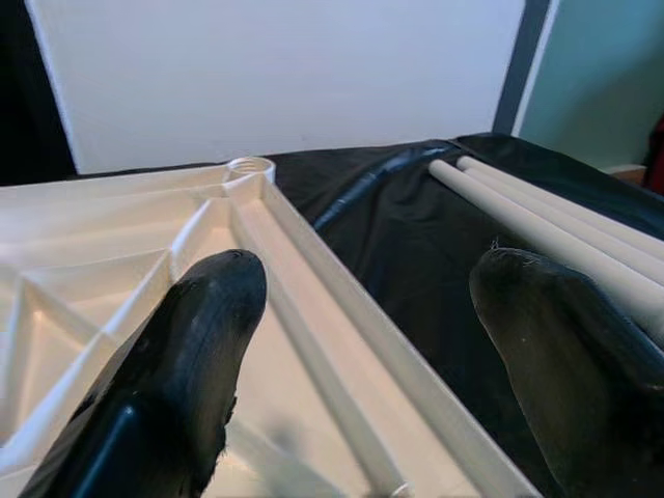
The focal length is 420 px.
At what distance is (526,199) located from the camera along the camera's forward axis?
0.50m

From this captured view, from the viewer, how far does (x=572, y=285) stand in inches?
2.85

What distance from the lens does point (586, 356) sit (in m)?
0.07

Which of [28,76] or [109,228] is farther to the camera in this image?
[28,76]

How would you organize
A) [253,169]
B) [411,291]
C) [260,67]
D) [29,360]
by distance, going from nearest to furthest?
[29,360], [411,291], [253,169], [260,67]

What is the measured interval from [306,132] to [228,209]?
1.083ft

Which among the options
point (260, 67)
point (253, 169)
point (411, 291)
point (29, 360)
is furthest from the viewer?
point (260, 67)

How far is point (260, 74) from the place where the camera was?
612mm

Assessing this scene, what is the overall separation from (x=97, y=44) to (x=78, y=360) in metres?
0.45

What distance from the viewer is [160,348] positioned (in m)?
0.06

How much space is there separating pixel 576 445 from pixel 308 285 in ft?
0.83

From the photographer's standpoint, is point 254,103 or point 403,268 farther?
point 254,103

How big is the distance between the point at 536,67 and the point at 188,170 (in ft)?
2.38

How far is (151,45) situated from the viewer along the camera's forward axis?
1.753ft

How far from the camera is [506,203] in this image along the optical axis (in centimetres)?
48.4

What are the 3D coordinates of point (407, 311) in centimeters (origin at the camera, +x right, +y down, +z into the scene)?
(5.4, 4.8, 32.4)

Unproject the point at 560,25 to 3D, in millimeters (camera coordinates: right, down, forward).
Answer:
(453, -453, 850)

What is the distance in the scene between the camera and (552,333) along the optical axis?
7.2 cm

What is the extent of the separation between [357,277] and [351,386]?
13.6 centimetres

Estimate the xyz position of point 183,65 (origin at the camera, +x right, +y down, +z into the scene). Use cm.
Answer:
(-20.6, -24.5, 56.2)

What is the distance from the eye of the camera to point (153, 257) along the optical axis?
325 millimetres

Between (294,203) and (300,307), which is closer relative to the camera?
(300,307)

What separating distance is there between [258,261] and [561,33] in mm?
1004
